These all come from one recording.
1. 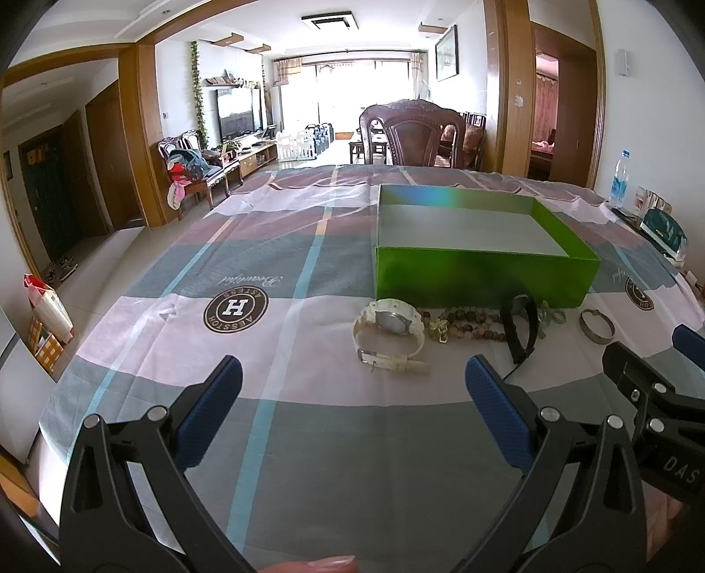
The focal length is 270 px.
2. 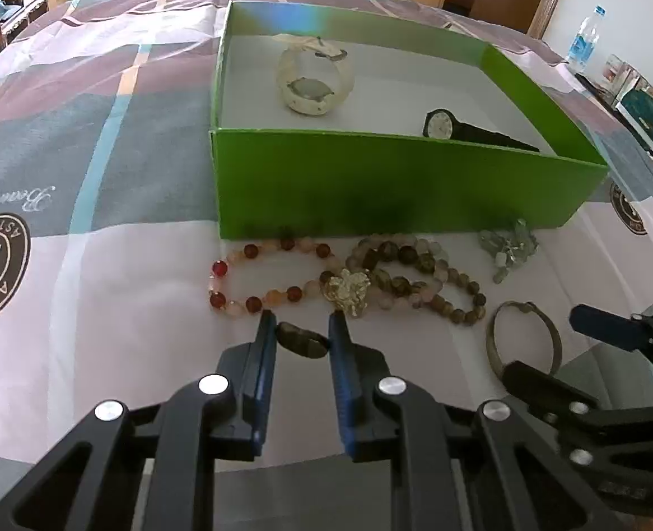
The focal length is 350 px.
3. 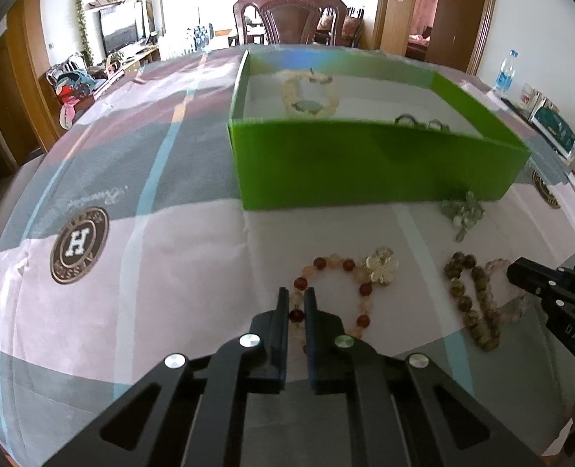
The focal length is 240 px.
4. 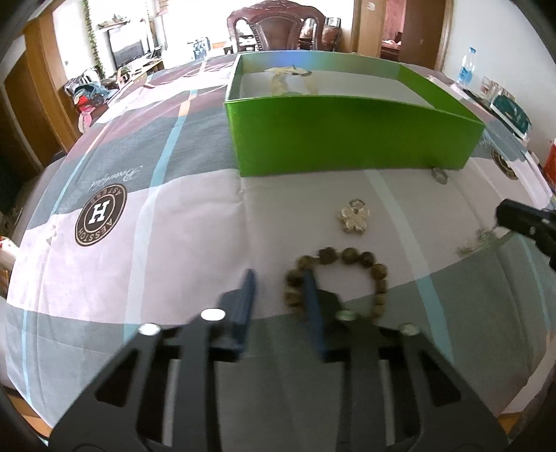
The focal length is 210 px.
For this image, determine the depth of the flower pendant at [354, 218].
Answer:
145mm
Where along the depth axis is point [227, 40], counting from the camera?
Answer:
3662mm
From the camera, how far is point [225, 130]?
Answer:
232mm
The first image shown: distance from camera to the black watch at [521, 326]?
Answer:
249mm
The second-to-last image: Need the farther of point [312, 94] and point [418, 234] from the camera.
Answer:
Point [312, 94]
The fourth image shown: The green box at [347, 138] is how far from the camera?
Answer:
156mm
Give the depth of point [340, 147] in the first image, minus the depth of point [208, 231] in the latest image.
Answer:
4603mm
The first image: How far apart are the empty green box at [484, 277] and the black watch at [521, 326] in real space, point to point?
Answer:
73mm
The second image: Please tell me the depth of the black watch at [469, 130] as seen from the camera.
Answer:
239mm
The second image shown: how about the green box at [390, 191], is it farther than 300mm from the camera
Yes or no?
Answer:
No
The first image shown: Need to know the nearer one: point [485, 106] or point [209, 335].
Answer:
Point [209, 335]
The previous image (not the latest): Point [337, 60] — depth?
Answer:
245mm
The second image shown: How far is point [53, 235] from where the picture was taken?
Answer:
156mm
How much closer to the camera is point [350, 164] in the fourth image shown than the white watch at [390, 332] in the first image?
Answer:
74mm
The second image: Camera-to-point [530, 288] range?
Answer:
205mm
